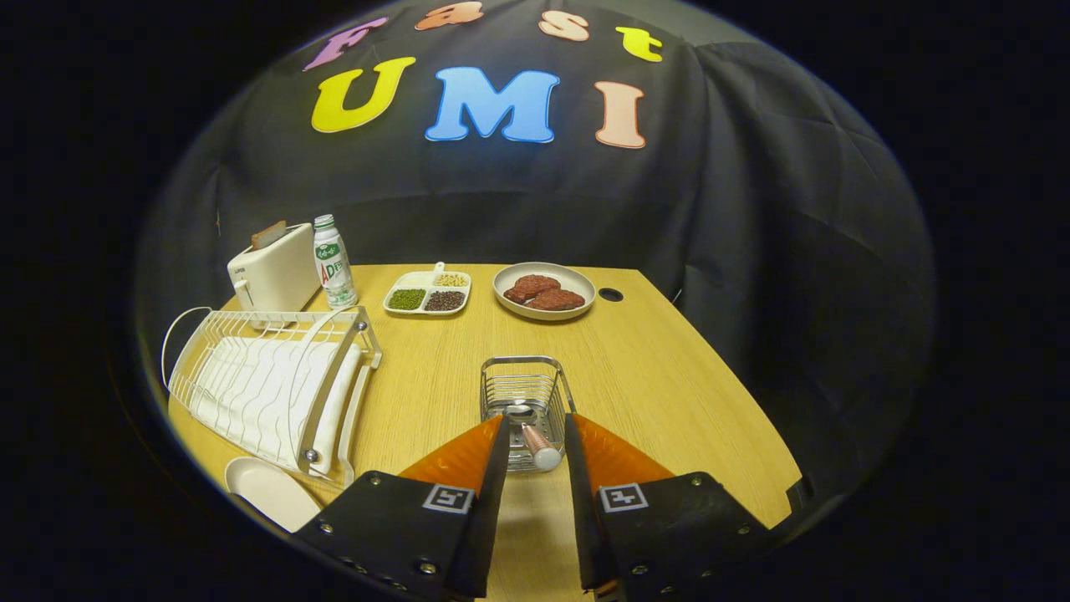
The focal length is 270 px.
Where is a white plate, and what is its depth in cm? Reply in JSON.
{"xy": [573, 281], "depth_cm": 54.3}
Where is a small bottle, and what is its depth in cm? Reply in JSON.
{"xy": [332, 260], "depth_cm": 34.2}
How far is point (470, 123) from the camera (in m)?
0.522
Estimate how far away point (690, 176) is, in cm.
70.1
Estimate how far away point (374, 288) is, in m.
0.478
